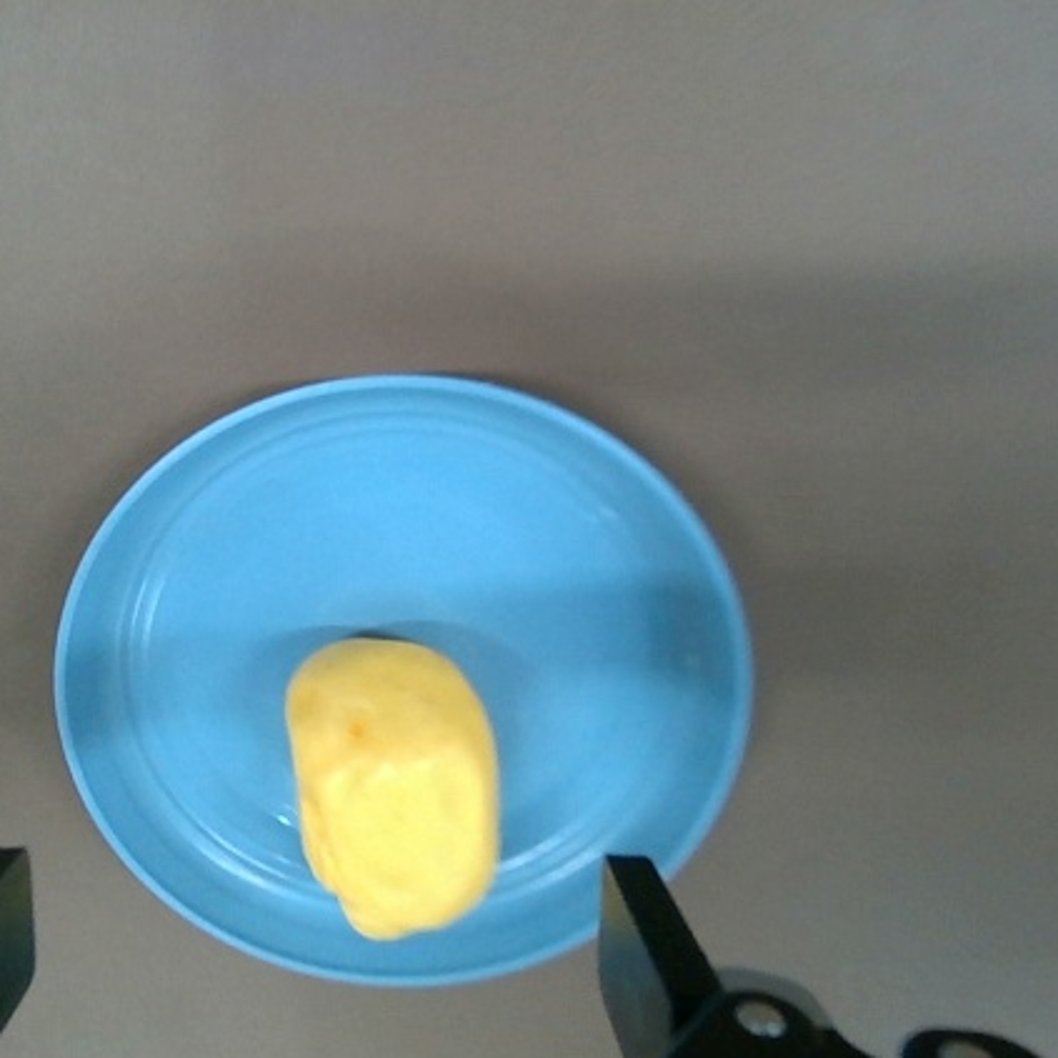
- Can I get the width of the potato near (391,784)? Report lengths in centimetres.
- The potato near (391,784): about 5.5 centimetres.
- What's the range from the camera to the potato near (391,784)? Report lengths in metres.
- Approximately 0.259 metres.
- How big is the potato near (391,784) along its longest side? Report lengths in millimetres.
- Roughly 83 millimetres.
